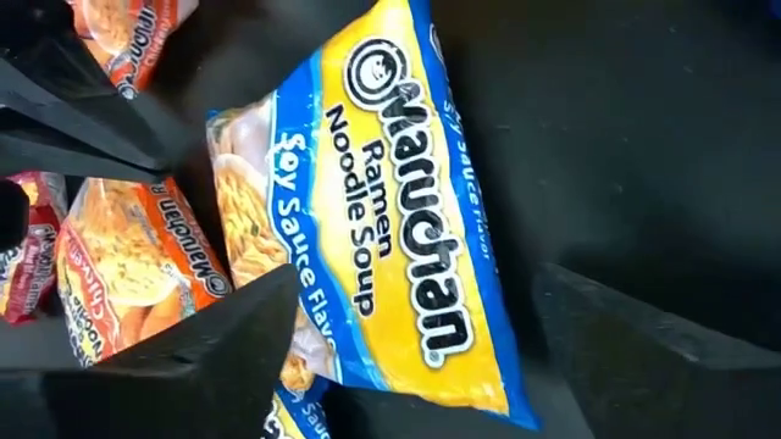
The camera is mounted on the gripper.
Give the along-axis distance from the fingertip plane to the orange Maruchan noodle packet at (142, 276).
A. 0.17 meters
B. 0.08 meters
B

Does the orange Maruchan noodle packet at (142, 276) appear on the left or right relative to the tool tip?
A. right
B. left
B

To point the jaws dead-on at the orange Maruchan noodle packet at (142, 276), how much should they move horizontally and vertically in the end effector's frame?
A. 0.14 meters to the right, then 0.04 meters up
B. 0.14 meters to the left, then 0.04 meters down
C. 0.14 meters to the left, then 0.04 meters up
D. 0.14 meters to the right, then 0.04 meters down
B

